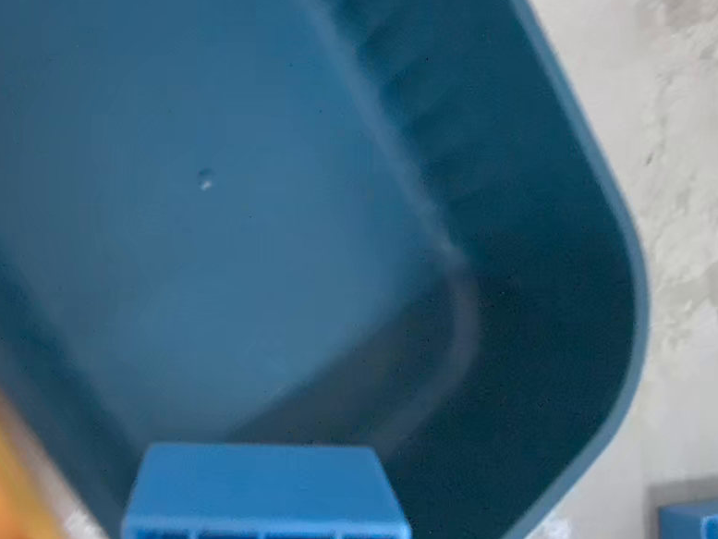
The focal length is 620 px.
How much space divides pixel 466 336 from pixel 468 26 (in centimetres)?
9.8

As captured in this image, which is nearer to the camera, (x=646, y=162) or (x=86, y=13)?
(x=86, y=13)

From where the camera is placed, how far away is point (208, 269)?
0.192 metres

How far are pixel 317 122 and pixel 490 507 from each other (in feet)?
0.417

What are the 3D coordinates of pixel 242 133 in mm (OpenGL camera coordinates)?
(-40, 41, -204)

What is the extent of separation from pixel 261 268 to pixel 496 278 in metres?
0.091

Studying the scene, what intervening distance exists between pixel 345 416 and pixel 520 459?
5.7 cm

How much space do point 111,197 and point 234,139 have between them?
1.73 inches

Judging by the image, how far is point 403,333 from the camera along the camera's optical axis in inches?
8.84

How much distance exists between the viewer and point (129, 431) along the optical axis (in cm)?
17.7

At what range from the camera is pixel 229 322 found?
194 mm

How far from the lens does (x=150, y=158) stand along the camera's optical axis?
0.617 feet

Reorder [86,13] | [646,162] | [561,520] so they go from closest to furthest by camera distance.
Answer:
[86,13] < [561,520] < [646,162]

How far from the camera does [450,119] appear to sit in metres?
0.227

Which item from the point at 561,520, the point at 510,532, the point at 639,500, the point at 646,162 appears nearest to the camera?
the point at 510,532

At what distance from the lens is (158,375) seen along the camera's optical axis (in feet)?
0.598

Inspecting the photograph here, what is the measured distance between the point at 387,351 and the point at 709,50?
221 mm

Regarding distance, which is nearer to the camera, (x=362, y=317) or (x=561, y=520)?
(x=362, y=317)

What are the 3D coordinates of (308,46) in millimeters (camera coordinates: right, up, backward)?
(-19, 70, -219)

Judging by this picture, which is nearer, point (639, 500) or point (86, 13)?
point (86, 13)

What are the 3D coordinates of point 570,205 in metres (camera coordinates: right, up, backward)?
(0.063, 0.017, -0.209)

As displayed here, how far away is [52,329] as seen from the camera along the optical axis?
0.562 feet

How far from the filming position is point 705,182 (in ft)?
1.043
